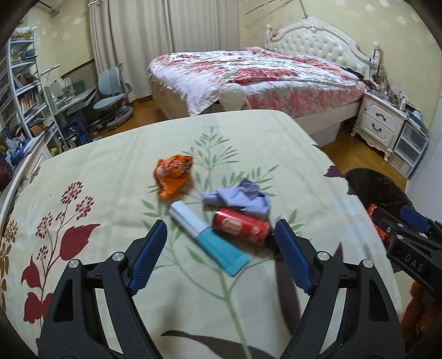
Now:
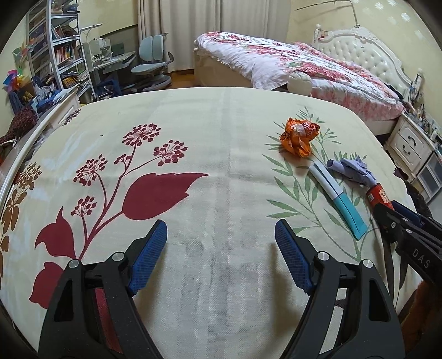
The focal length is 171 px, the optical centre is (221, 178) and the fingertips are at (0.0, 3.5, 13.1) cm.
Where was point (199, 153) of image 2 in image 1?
[99, 206]
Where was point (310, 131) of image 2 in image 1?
[168, 171]
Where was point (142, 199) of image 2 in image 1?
[68, 246]
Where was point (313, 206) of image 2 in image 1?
[174, 245]
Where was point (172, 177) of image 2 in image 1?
[82, 228]
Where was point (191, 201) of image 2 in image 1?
[90, 246]
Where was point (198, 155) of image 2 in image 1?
[98, 208]
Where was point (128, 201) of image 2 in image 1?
[62, 248]
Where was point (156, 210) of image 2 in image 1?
[73, 253]
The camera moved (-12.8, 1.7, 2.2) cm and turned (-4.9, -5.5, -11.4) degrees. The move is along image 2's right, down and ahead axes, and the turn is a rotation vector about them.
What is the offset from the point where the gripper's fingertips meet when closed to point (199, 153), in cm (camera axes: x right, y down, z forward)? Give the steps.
In image 1: (99, 206)
Lens distortion: too large to triangulate
Depth ≈ 18.3 cm
Right of the camera = (x - centre x) * depth / focal length = (199 - 221) * 18.3 / 171 = -2.4 cm
Down from the camera = (y - centre y) * depth / focal length = (153 - 178) * 18.3 / 171 = -2.7 cm
From the fingertips = (right, down, depth) - fingertips = (-2.4, -2.7, 18.3) - (0.0, 3.5, 13.1) = (-2.4, -6.2, 5.2) cm
Between the fingers? no
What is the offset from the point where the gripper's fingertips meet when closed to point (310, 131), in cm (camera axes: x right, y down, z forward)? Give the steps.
In image 1: (168, 171)
Lens distortion: too large to triangulate
Depth ≈ 15.5 cm
Right of the camera ≈ 9.1 cm
Down from the camera ≈ -4.9 cm
From the fingertips = (right, down, depth) - fingertips = (9.1, -4.9, 15.5) - (0.0, 3.5, 13.1) = (9.1, -8.4, 2.4) cm
Between the fingers? no
